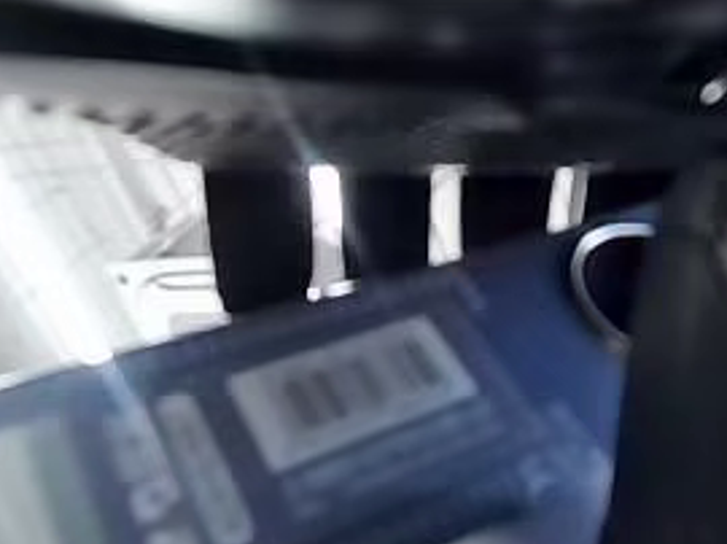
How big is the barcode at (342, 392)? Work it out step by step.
Physical size ≈ 2.3 cm
Edge pixels: (249, 427), (454, 351)
Size in the image = √((454 - 249)² + (427 - 351)²) = 219 px
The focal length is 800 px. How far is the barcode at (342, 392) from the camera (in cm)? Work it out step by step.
Depth = focal length × physical size / size in the image = 800 × 2.3 / 219 = 8.4 cm
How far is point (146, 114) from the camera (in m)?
0.06
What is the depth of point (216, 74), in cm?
5.4
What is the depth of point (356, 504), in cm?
7.7
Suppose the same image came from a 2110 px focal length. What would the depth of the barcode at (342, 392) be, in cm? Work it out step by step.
Depth = focal length × physical size / size in the image = 2110 × 2.3 / 219 = 22.2 cm
